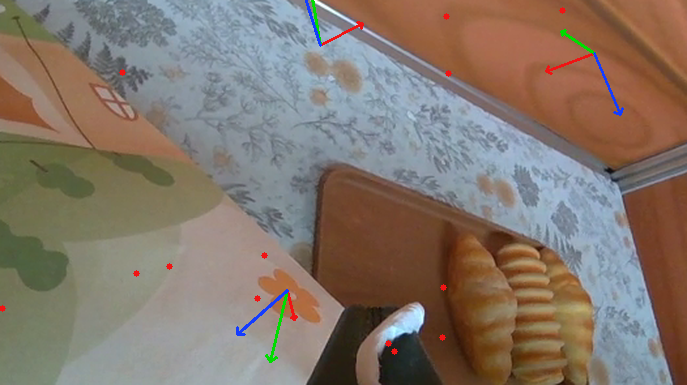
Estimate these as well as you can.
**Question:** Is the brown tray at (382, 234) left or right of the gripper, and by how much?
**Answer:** right: 0.013 metres

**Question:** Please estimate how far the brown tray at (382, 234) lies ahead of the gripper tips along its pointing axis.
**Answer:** about 0.323 metres

